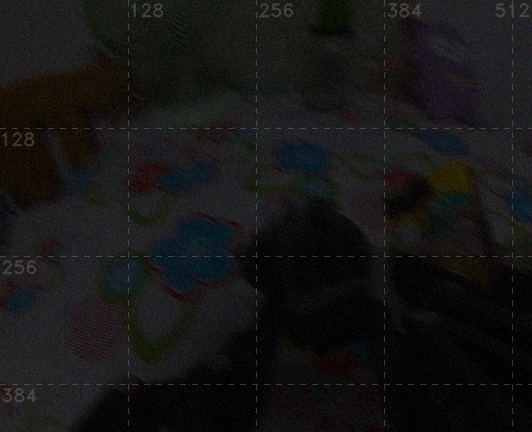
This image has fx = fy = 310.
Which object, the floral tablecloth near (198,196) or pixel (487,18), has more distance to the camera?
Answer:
Pixel (487,18).
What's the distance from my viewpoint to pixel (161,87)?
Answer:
23.1 inches.
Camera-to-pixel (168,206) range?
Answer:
12.3 inches.
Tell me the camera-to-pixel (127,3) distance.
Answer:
11.3 inches.
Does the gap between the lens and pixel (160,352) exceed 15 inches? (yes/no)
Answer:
No.
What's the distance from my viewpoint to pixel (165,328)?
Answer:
8.0 inches.
